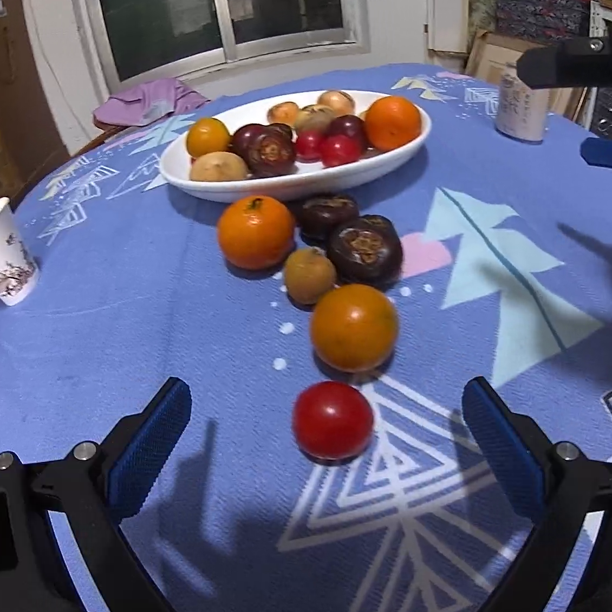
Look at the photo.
From the image, the width of the orange at (353, 324) is estimated at thirty-six millimetres.
The estimated distance from the red tomato at (332, 417) to the orange at (353, 324) is thirty-eight millimetres.
Comparing the orange at (353, 324) and the purple garment, the smaller distance from the camera belongs to the orange.
Of the pair the white plate and the red tomato at (332, 417), the one farther out is the white plate.
